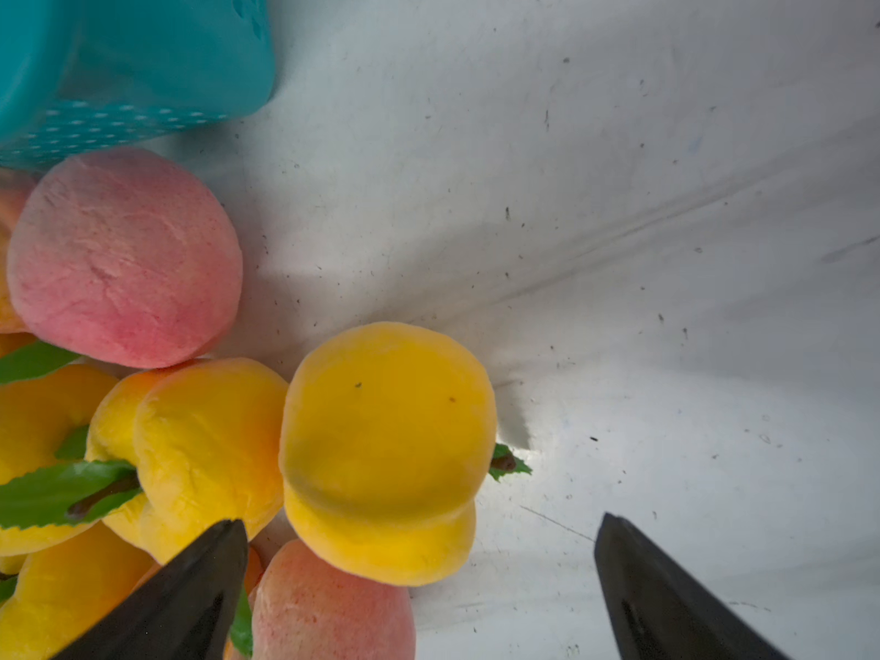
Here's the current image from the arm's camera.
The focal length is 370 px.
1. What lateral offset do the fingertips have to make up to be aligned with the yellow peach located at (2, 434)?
0.170 m to the left.
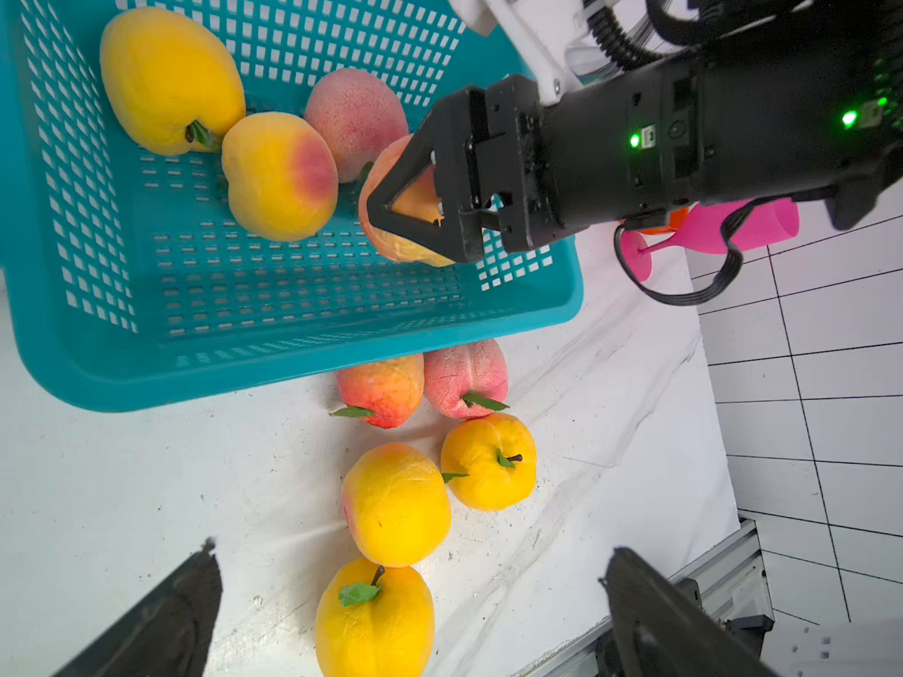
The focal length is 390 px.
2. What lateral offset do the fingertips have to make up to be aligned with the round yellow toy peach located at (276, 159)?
0.078 m to the left.
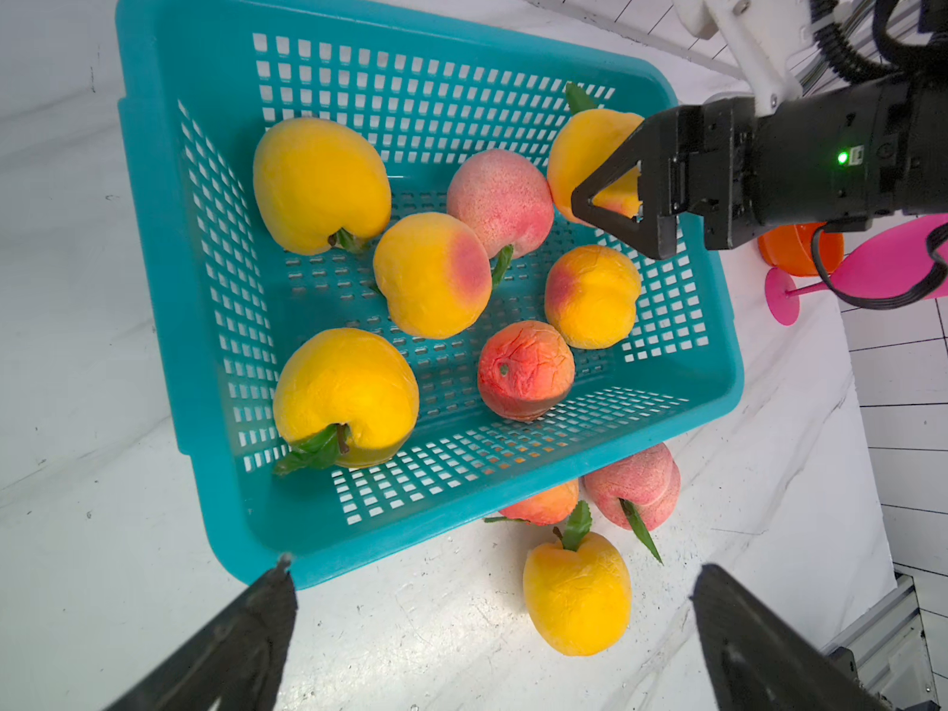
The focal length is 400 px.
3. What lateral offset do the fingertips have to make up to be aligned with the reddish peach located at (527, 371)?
0.031 m to the right.
